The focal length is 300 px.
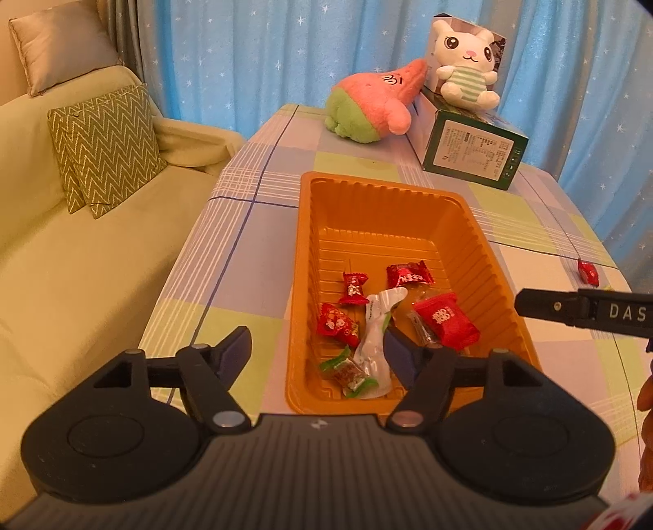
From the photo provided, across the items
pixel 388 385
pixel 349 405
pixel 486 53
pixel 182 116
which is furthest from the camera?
pixel 182 116

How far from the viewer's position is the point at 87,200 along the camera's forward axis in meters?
0.800

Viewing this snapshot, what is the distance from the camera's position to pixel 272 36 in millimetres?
786

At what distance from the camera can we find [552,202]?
0.551m

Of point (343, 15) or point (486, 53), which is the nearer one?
point (486, 53)

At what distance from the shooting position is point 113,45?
0.832 m

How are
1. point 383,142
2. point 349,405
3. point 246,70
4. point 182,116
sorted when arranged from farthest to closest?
point 182,116
point 246,70
point 383,142
point 349,405

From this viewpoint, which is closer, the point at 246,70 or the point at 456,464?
the point at 456,464

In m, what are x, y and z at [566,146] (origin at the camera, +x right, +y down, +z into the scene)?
(0.701, -0.314, 0.605)

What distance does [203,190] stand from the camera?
38.43 inches

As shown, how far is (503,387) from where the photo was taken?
64mm

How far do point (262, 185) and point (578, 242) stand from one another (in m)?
0.623

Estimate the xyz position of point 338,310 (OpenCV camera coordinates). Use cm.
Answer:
(1.8, 4.8, 27.2)

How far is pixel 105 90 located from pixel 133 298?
785 millimetres

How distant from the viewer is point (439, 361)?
87 mm

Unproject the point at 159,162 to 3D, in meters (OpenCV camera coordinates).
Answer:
(-0.606, -0.364, 1.007)

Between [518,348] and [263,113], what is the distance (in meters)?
1.072

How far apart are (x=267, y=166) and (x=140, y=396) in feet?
1.463

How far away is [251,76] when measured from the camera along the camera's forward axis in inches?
36.42

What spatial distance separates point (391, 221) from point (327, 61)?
26.34 inches

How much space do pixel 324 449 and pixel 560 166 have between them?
0.970 meters

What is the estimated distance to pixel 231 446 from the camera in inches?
1.99

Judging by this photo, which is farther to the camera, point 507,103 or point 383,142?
point 507,103
